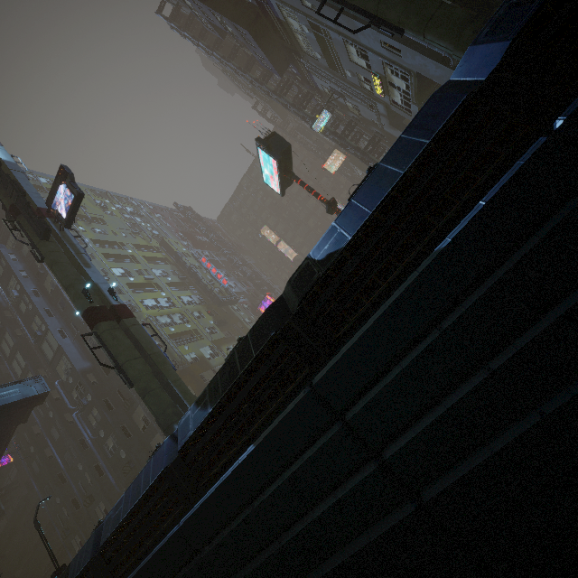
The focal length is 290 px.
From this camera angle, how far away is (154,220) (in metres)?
54.3

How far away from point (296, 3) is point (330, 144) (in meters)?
35.0

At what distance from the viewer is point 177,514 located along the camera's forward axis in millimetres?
9484

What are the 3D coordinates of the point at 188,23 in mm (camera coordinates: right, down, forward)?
(-12783, -33764, 36688)

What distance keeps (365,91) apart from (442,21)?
14892 mm

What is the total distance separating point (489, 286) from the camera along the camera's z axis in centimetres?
473

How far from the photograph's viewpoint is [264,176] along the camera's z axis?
19.8 meters

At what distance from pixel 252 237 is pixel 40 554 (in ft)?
206

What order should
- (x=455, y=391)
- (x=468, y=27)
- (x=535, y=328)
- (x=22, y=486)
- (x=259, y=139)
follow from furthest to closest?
(x=22, y=486)
(x=259, y=139)
(x=468, y=27)
(x=455, y=391)
(x=535, y=328)

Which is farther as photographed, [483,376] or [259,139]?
[259,139]

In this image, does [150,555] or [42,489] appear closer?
[150,555]

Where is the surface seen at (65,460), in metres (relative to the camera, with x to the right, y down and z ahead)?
(-21.67, 16.59, 28.02)

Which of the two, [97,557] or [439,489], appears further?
[97,557]

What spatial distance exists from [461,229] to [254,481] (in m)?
6.97

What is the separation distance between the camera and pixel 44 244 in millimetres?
15859

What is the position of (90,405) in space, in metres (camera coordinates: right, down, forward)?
(-17.75, 10.39, 25.88)

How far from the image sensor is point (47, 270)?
30062mm

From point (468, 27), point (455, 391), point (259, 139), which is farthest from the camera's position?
point (259, 139)

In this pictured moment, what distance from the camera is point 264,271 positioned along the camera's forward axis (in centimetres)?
7106

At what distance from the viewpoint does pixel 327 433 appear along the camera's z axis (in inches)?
239

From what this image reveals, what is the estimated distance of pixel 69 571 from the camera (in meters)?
12.0

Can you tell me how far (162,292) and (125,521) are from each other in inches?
1257

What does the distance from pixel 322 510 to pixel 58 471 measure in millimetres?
36882
